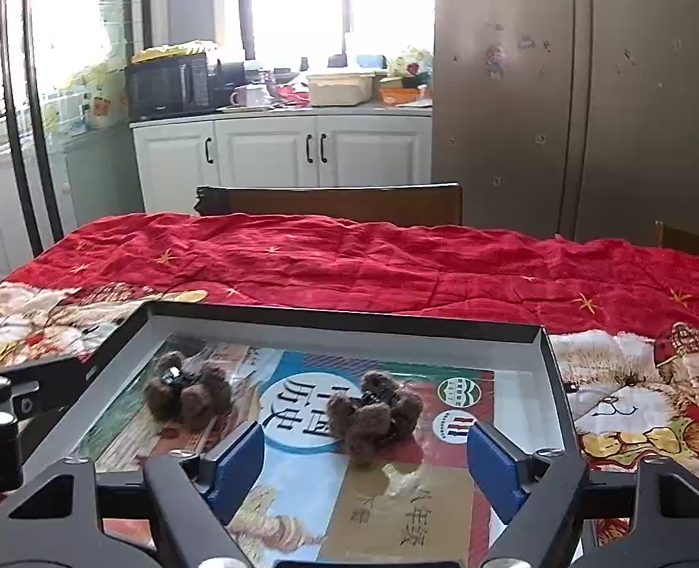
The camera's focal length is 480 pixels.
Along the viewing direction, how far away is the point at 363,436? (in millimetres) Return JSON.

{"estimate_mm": 260}

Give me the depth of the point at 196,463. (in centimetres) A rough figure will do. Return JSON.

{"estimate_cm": 9}

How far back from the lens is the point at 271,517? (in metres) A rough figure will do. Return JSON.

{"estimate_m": 0.23}

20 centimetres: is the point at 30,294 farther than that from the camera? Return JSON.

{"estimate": true}

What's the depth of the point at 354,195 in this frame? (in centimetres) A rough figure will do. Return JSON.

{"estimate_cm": 80}

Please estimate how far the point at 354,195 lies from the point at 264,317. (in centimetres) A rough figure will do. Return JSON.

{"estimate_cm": 47}

